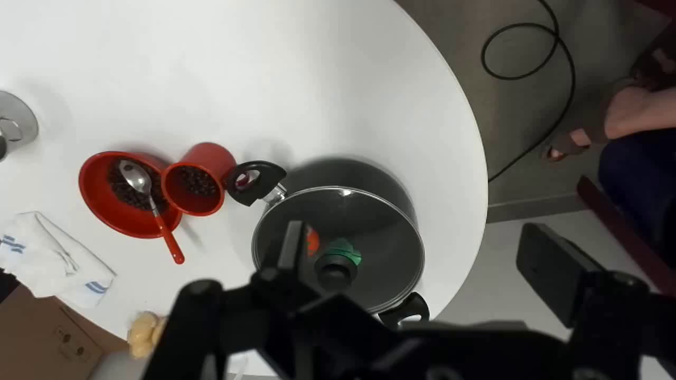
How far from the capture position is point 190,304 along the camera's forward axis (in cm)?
10.2

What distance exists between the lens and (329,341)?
87 millimetres

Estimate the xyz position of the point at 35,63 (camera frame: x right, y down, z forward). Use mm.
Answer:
(-428, -180, 548)

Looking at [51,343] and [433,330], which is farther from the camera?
[51,343]

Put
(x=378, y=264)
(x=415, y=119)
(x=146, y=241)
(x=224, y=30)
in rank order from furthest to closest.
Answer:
(x=146, y=241), (x=378, y=264), (x=415, y=119), (x=224, y=30)

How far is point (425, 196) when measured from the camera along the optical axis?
2.030 feet

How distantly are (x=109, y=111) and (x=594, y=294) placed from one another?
0.64 meters

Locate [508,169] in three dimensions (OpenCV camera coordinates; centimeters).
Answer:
(65.5, -8.1, 149.6)

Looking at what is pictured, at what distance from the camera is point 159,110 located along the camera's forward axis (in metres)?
0.57

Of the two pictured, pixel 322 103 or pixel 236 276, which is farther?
pixel 236 276

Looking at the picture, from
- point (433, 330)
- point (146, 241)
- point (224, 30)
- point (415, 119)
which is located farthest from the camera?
point (146, 241)

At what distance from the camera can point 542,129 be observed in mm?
1390

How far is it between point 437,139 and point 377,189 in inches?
4.97

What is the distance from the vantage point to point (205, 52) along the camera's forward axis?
519 millimetres

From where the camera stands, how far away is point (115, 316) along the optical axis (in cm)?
85.3

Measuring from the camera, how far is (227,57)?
520 millimetres

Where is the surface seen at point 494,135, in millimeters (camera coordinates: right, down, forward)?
(568, -203, 1417)

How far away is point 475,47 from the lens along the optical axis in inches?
49.07

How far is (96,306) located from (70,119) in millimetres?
450

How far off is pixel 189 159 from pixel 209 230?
0.636 ft

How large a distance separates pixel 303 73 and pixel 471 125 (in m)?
0.25

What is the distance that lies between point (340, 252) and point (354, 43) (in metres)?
0.28

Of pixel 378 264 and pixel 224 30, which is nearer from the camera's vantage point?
pixel 224 30
